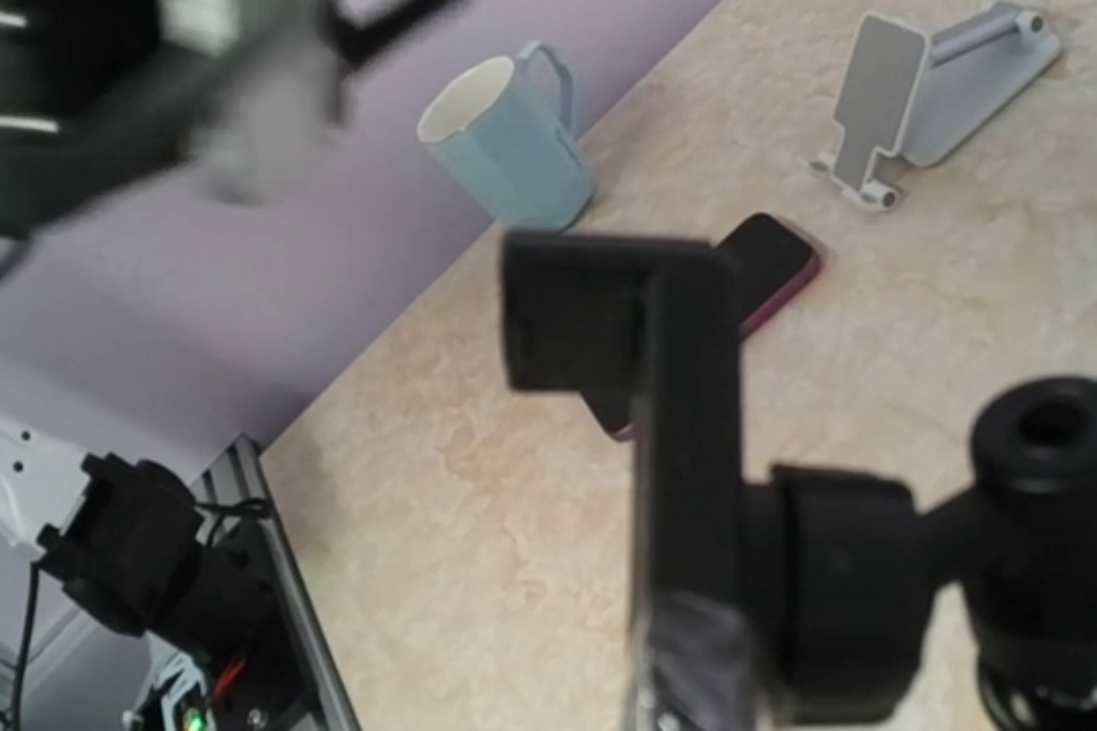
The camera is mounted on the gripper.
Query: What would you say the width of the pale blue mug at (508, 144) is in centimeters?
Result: roughly 12.3 cm
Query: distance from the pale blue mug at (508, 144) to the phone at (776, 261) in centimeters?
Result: approx 20.6 cm
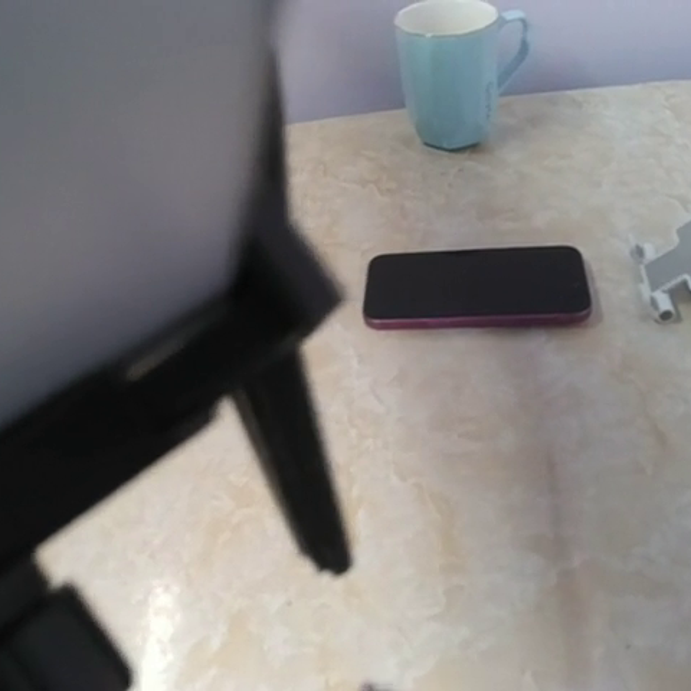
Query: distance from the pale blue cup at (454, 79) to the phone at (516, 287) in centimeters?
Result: approx 19.1 cm
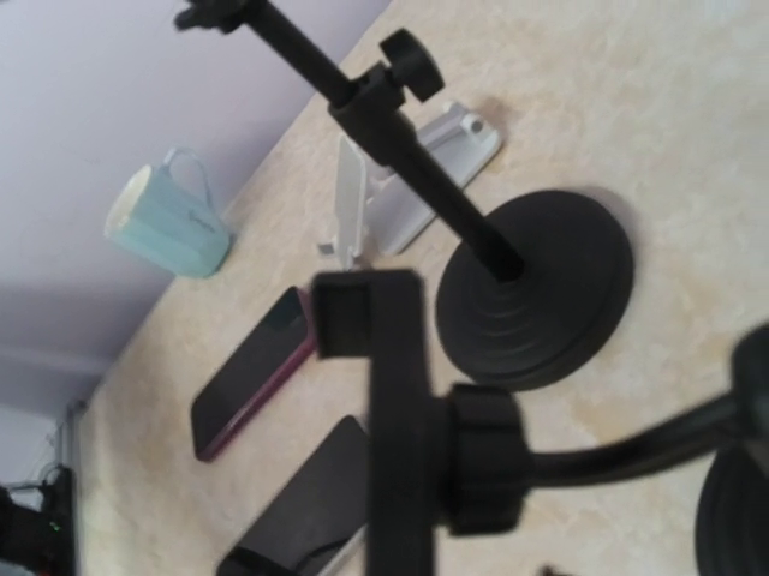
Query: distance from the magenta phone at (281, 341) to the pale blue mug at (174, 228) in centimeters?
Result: approx 19.7 cm
